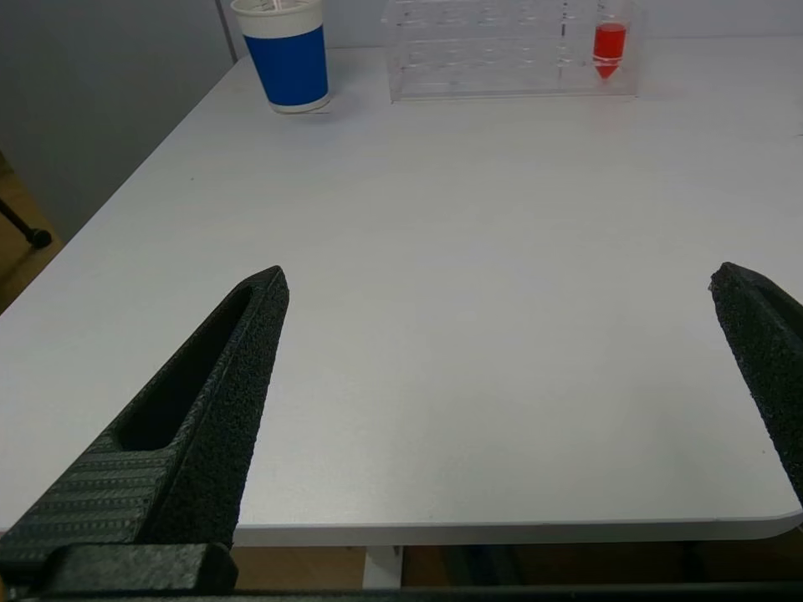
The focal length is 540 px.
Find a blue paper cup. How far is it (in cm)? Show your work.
Position in the image: (292, 94)
Opposite edges: (251, 57), (325, 52)
Span in pixels = √((325 − 251)² + (57 − 52)²) = 74 px
Actual span ≈ 6.5 cm
Distance = focal length × actual span ÷ span in pixels = 540 × 6.5 ÷ 74 = 47.4 cm
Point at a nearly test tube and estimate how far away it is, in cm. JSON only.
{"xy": [608, 32], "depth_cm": 48.8}
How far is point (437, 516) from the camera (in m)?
0.216
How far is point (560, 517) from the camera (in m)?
0.214
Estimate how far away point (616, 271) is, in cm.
32.2
